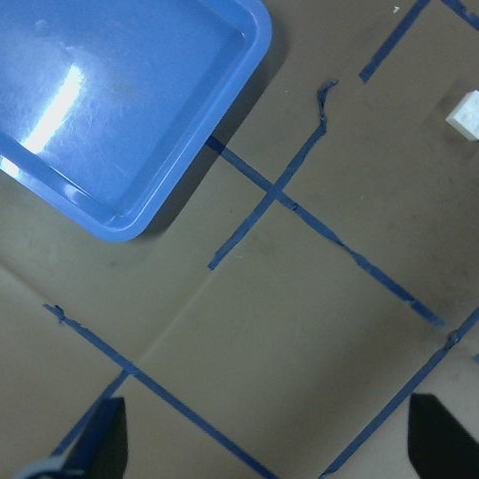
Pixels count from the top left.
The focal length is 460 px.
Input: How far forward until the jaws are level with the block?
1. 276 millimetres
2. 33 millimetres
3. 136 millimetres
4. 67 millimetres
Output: 1
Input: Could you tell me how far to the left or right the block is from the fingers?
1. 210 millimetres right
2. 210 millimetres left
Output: 1
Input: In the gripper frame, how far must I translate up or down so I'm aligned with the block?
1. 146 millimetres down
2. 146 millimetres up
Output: 2
